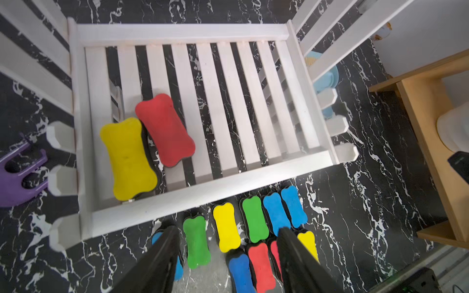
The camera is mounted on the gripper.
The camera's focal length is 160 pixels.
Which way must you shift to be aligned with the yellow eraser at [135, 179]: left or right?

left

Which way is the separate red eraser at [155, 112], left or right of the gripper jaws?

left

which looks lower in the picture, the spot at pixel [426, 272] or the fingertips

the spot at pixel [426, 272]

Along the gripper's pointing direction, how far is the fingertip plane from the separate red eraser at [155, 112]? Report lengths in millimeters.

97

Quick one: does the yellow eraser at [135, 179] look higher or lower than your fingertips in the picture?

higher

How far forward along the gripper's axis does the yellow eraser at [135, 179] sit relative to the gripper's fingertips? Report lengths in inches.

2.2

